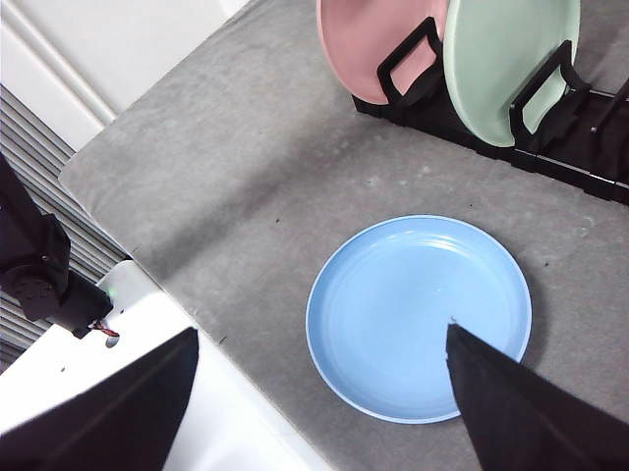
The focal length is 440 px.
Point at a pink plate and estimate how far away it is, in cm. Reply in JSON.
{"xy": [370, 45], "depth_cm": 54.6}
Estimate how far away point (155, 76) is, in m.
1.553
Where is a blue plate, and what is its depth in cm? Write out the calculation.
Location: (418, 317)
Edge pixels: (333, 389), (498, 243)
Apparent size = √((498 - 333)² + (389 - 243)²) = 220 px
Real size ≈ 19.8 cm
Depth = focal length · real size / apparent size = 440 · 19.8 / 220 = 39.6 cm
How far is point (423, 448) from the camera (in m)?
0.355
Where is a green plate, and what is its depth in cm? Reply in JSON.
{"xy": [506, 55], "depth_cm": 44.1}
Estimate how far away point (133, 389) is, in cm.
8.8
